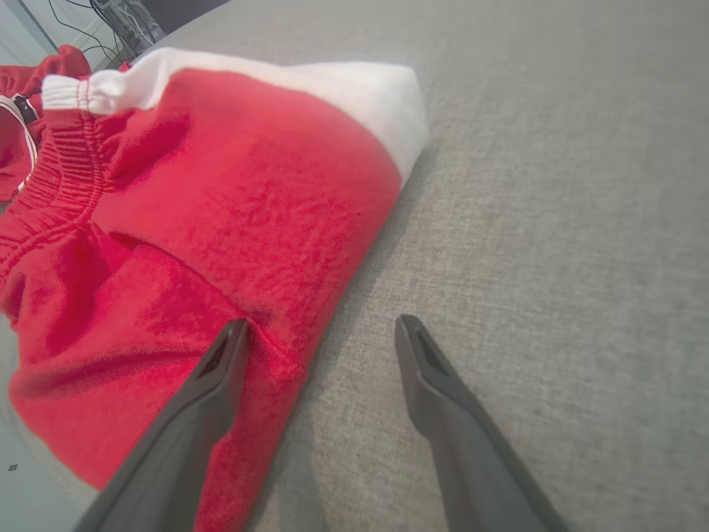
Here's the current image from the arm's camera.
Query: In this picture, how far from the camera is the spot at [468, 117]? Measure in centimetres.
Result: 12.3
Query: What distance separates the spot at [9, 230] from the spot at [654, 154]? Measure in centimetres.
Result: 20.5
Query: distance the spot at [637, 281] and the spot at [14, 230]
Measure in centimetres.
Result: 19.4
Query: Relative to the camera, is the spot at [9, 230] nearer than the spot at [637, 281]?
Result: No.
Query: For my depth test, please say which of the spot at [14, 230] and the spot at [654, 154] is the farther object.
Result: spot at [14, 230]
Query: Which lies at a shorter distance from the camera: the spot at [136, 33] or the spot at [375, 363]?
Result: spot at [375, 363]
